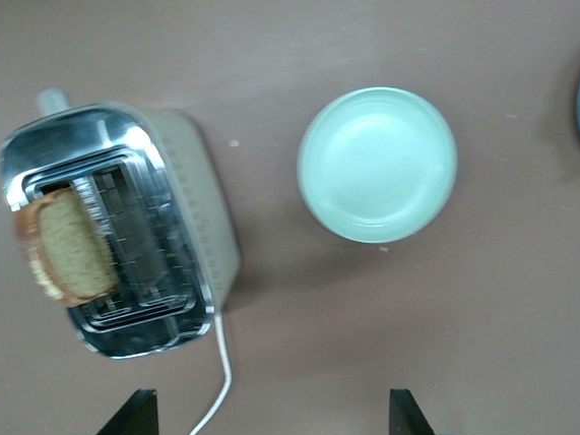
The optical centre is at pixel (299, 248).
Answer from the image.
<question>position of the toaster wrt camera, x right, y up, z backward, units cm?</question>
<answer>(-14.8, 7.3, -35.6)</answer>
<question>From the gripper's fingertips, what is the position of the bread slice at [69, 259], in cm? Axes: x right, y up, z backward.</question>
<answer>(-20.1, 5.2, -19.3)</answer>
